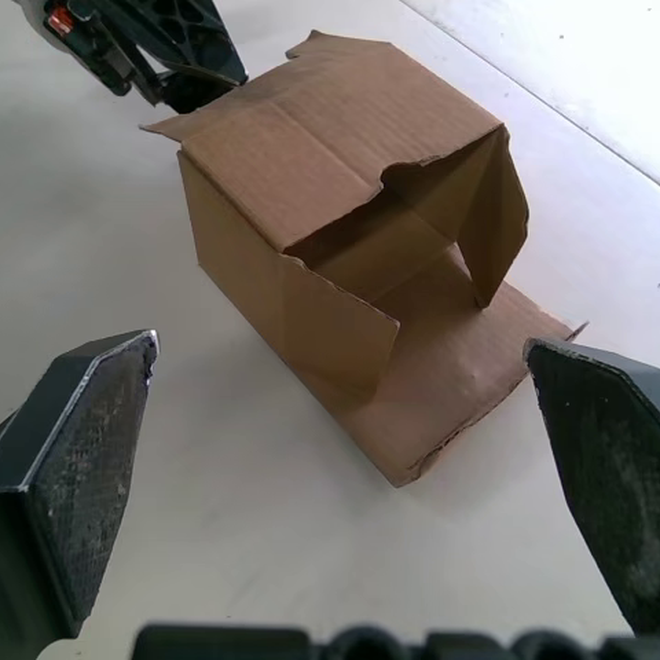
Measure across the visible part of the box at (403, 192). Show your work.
True size ≈ 11.6 cm
Opposite edges: (253, 326), (491, 116)
Size in pixels = √((491 - 253)² + (326 - 116)²) = 317 px
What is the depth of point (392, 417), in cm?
20.1
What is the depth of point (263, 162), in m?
0.18
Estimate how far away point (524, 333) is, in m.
0.22
